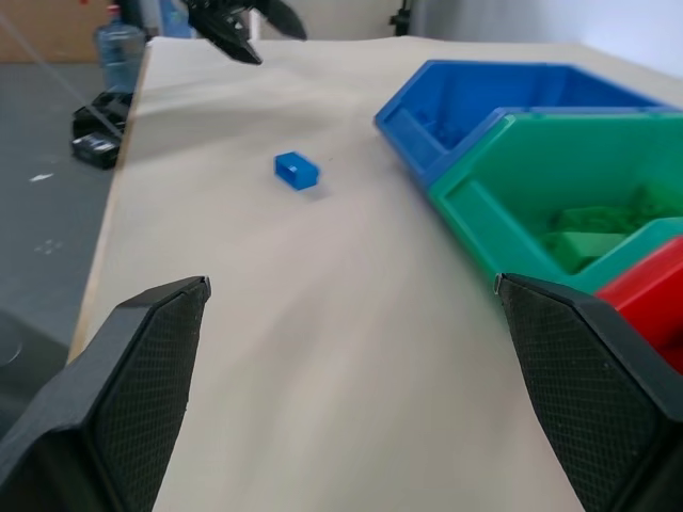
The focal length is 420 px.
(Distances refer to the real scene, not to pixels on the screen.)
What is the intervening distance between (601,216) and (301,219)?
0.194 m

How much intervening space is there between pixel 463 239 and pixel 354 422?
118 mm

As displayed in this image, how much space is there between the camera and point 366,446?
0.547ft

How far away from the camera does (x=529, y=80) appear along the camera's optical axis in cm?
36.0

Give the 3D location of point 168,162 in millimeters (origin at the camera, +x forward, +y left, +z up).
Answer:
(333, 132, 72)

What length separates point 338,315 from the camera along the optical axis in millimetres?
221

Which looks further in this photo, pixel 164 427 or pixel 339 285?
pixel 339 285

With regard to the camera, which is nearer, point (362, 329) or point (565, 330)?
point (565, 330)

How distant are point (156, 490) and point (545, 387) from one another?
7.3 cm

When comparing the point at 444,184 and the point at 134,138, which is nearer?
the point at 444,184

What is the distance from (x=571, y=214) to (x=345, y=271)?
5.85 inches

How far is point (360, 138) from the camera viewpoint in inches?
15.52

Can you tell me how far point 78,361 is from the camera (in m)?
0.063

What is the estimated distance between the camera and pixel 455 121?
36.3cm

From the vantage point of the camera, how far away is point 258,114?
1.392 feet

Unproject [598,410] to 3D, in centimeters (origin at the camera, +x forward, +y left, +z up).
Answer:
(6.6, -4.2, -2.5)

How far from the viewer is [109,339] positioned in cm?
6.6
